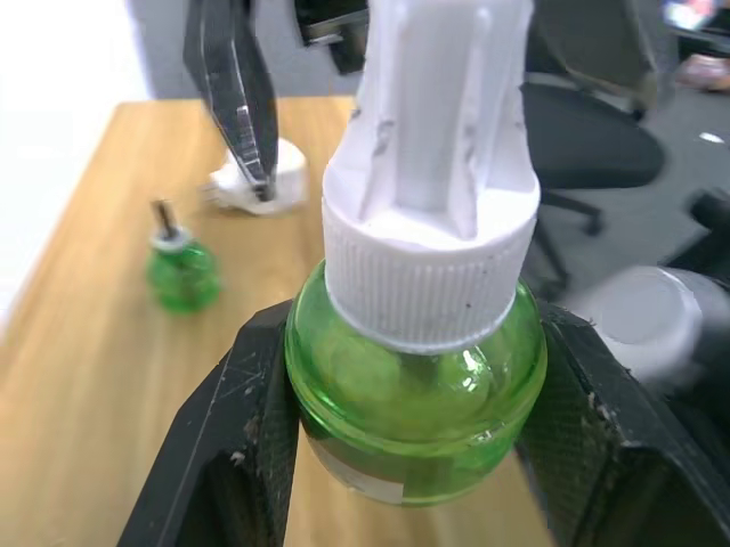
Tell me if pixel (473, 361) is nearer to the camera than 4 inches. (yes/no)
yes
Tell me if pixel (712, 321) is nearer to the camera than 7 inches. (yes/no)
no
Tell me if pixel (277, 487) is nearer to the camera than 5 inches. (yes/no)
yes
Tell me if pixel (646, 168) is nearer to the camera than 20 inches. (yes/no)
no
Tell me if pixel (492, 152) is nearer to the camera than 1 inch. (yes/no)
no
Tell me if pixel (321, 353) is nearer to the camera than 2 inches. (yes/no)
no
